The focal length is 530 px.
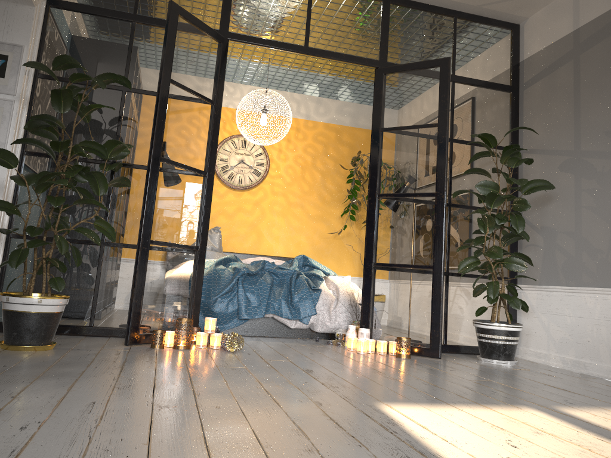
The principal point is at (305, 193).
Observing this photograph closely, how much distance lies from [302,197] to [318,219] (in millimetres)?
358

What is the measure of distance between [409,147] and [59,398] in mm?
3083

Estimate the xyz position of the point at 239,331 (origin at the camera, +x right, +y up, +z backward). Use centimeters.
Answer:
(-55, -115, -437)

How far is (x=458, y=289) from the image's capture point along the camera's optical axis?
4390 mm

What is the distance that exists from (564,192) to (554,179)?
0.17 meters

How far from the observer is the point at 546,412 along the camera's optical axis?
230 cm

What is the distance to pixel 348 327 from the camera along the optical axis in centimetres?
407

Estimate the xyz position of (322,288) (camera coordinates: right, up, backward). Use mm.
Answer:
(147, -832, -4571)

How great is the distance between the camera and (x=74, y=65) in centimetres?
348

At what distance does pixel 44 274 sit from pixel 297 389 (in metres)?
1.66

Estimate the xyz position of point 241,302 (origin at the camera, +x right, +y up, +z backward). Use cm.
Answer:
(-51, -88, -426)

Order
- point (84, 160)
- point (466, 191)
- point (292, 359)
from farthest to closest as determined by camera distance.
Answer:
point (466, 191)
point (84, 160)
point (292, 359)

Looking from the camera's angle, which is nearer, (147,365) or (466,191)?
(147,365)

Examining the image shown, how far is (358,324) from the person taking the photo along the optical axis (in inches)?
169

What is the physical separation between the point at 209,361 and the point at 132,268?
3.66 feet

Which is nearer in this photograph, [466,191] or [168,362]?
[168,362]

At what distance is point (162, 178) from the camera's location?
3.54 m

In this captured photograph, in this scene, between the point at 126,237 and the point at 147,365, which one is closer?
the point at 147,365

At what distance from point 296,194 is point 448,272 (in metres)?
2.91

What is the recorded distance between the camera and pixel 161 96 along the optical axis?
3.52m

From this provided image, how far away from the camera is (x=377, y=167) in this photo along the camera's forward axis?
170 inches

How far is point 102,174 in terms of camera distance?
3324 millimetres

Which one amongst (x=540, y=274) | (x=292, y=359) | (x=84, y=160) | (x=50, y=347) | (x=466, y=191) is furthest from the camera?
(x=540, y=274)
